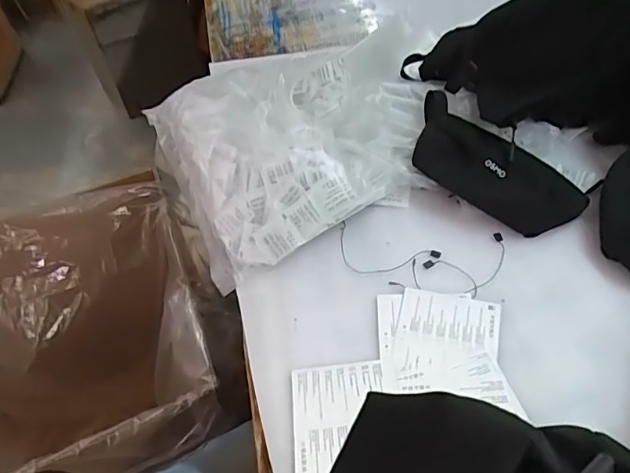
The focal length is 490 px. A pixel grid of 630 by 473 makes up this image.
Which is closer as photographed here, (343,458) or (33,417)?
(343,458)

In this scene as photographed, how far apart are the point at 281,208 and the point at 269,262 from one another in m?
0.060

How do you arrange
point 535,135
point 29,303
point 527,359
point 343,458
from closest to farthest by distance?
point 343,458, point 527,359, point 535,135, point 29,303

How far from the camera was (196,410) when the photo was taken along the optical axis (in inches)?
24.50

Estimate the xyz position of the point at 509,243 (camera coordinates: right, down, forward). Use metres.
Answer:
(0.209, 0.008, 0.527)

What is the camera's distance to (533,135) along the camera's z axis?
611 millimetres

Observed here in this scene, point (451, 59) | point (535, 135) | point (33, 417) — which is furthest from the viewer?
point (33, 417)

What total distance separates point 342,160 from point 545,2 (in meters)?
0.275

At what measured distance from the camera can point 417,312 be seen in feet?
1.556

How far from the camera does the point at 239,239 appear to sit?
526 millimetres

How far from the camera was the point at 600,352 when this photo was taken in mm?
429

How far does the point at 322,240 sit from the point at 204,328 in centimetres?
26.1

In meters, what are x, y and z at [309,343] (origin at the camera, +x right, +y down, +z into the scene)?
(-0.005, 0.100, 0.459)

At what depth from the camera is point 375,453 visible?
19.0 centimetres

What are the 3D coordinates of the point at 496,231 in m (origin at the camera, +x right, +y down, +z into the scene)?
(0.200, -0.006, 0.538)

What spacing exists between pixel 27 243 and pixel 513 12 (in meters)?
0.787

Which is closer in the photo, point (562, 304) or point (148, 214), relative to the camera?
point (562, 304)

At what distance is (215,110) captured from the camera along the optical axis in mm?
626

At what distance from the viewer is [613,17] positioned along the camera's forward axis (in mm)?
533

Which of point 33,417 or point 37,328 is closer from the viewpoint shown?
point 37,328

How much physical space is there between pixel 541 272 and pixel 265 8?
0.898 m

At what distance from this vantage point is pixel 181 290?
749 millimetres

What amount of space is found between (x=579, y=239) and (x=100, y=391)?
3.182ft
